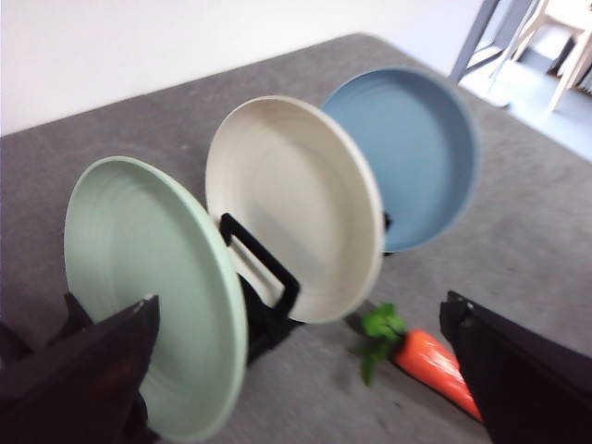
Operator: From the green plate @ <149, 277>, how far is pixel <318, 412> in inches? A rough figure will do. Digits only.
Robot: 7
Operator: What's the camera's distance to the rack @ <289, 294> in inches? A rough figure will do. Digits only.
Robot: 15
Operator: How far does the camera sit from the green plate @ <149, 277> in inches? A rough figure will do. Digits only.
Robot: 13
